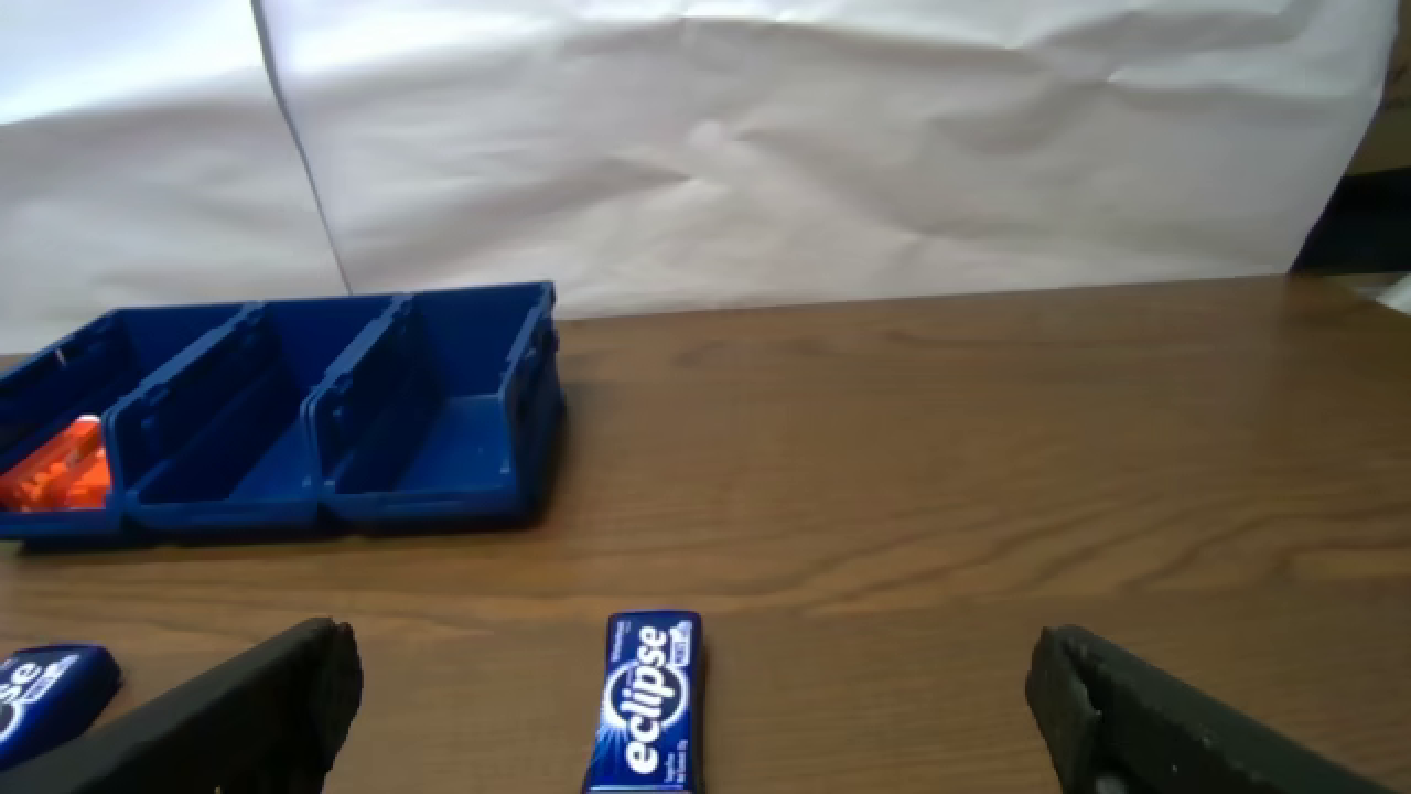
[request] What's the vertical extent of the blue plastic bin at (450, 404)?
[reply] It's 8 centimetres tall.
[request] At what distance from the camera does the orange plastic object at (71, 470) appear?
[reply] I'd say 38 centimetres.
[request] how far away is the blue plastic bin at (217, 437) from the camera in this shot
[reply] I'd say 40 centimetres.
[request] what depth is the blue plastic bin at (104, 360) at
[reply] 44 centimetres, roughly.
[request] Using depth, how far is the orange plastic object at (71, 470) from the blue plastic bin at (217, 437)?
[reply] That's roughly 7 centimetres.
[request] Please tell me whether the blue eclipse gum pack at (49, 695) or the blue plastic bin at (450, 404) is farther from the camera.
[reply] The more distant is the blue plastic bin.
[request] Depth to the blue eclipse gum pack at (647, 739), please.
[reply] The depth is 24 centimetres.
